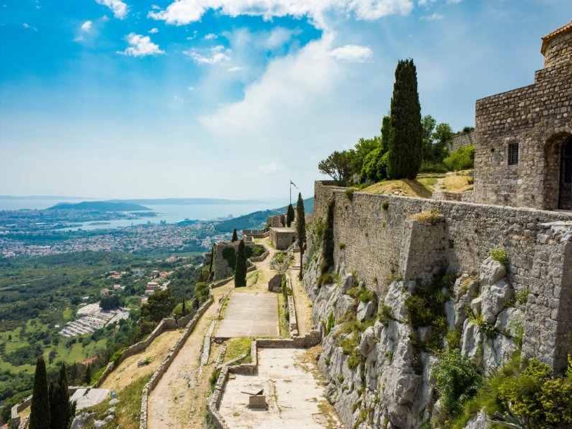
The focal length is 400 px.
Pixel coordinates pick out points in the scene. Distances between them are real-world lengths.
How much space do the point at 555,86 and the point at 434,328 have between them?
7343 millimetres

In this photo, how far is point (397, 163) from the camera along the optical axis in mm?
25285

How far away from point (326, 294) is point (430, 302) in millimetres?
12811

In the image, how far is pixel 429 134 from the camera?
38944mm

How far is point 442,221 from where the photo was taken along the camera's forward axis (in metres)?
12.2

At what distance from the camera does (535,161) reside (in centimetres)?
1161

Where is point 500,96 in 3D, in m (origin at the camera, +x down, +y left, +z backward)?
(-3.62, -6.61, -12.41)

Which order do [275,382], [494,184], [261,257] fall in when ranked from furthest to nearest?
[261,257], [275,382], [494,184]

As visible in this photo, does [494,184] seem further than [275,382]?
No

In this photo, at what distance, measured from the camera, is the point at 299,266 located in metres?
41.4

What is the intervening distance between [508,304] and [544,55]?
8515 millimetres

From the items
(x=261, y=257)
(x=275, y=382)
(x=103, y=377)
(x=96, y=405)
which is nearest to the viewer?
(x=275, y=382)

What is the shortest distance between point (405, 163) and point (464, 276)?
15.2 metres

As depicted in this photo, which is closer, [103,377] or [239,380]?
[239,380]

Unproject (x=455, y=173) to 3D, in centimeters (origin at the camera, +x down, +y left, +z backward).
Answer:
(-264, -1092, -2589)

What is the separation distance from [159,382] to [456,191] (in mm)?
19570

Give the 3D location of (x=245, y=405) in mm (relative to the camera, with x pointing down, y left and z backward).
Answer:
(7645, 1614, -16035)

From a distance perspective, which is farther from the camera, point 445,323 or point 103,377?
point 103,377

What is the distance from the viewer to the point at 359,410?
13.8m

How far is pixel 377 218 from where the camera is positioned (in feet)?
58.5

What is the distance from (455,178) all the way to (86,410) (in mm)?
26638

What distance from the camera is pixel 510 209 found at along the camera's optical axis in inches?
373

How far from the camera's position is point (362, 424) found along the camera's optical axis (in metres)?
13.0
